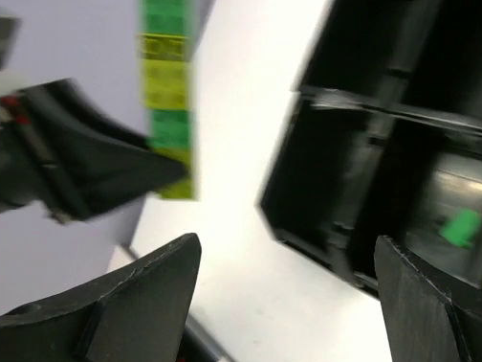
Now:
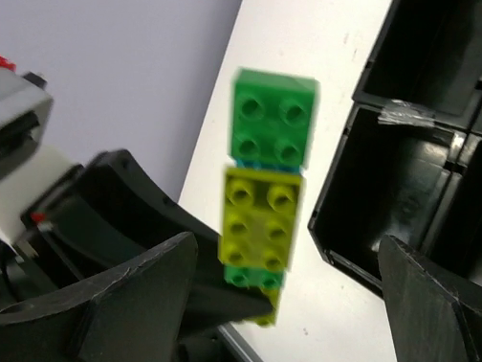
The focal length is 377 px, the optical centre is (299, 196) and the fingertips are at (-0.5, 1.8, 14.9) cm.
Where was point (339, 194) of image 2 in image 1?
[287, 176]
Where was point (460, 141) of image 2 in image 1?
[380, 119]
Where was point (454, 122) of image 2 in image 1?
[375, 103]
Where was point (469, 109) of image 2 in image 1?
[385, 92]
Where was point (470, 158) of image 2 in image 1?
[388, 133]
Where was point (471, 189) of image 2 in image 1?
[391, 160]
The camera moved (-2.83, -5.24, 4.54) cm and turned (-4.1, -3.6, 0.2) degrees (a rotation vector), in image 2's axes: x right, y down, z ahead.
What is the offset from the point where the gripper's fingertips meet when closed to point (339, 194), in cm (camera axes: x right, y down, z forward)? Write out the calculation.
Match in image 1: (287, 176)
Lens distortion: small
Without the rotation = (287, 176) rotated by (4.1, 3.6, -0.2) degrees = (311, 149)
Shift in y = 149 - 194 = -45 px
Pixels from centre = 149 - 196 = -47 px
Depth = (focal length · move down - pixels from centre · move ahead) / shift = (377 · (-5.24) - (-47) · 4.54) / (-45) = (-1975.48 - (-213.38)) / (-45) = -1762.1 / (-45) = 39.2 cm
Right of the camera = (x - centre x) · depth / focal length = (339 - 299) · 39.2 / 377 = 4.2 cm
Down from the camera = (y - centre y) · depth / focal length = (194 - 196) · 39.2 / 377 = -0.2 cm
Offset = (right, down, depth) - fingertips = (4.2, -0.2, 39.2) - (-0.5, 1.8, 14.9) = (4.7, -2.0, 24.3) cm
Would closing now pinch that exact spot? no
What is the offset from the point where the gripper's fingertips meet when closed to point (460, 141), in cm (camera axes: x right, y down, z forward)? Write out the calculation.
Match in image 1: (380, 119)
Lens distortion: small
Without the rotation = (380, 119) rotated by (4.1, 3.6, -0.2) degrees = (407, 89)
Shift in x = 407 - 460 = -53 px
Pixels from centre = 407 - 299 = 108 px
Depth = (focal length · move right - pixels from centre · move ahead) / shift = (377 · (-2.83) - 108 · 4.54) / (-53) = (-1066.91 - 490.32) / (-53) = -1557.23 / (-53) = 29.4 cm
Right of the camera = (x - centre x) · depth / focal length = (460 - 299) · 29.4 / 377 = 12.6 cm
Down from the camera = (y - centre y) · depth / focal length = (141 - 196) · 29.4 / 377 = -4.3 cm
Offset = (right, down, depth) - fingertips = (12.6, -4.3, 29.4) - (-0.5, 1.8, 14.9) = (13.1, -6.1, 14.5) cm
Would closing now pinch that exact spot? no
